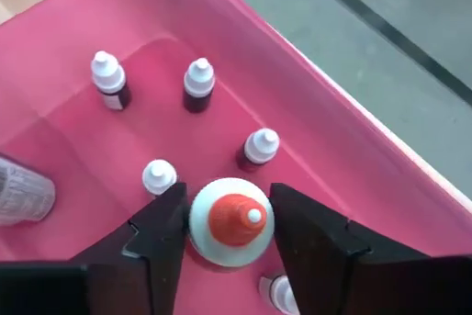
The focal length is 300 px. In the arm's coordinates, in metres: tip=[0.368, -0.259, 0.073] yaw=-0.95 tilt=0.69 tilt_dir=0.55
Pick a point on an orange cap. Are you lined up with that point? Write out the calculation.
Orange cap: at (231, 228)
Spot straight below the gripper: (235, 199)
Error right in the picture ~ -0.004 m
Error up in the picture ~ -0.011 m
Picture right, in the arm's axes = (cos(yaw), sin(yaw)) = (cos(-0.95), sin(-0.95)) = (0.582, -0.813)
Picture up, in the arm's axes = (-sin(yaw), cos(yaw)) = (0.813, 0.582)
Move = error right * picture right + error up * picture up = -0.004 * (0.582, -0.813) + (-0.011) * (0.813, 0.582) = (-0.011, -0.003) m
Goal = tip + move = (0.368, -0.259) + (-0.011, -0.003) = (0.357, -0.262) m
Length of the move = sqrt((-0.011)**2 + (-0.003)**2) = 0.011 m
Lined up (within 0.02 m)? 0.011 < 0.02, so yes
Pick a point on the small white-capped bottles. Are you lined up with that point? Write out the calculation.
Small white-capped bottles: at (197, 84)
Spot straight below the gripper: (235, 199)
Error right in the picture ~ -0.013 m
Error up in the picture ~ 0.072 m
Picture right, in the arm's axes = (cos(yaw), sin(yaw)) = (cos(-0.95), sin(-0.95)) = (0.582, -0.813)
Picture up, in the arm's axes = (-sin(yaw), cos(yaw)) = (0.813, 0.582)
Move = error right * picture right + error up * picture up = -0.013 * (0.582, -0.813) + 0.072 * (0.813, 0.582) = (0.051, 0.052) m
Goal = tip + move = (0.368, -0.259) + (0.051, 0.052) = (0.419, -0.207) m
Length of the move = sqrt(0.051**2 + 0.052**2) = 0.073 m
Lined up (within 0.02 m)? 0.073 >= 0.02, so no
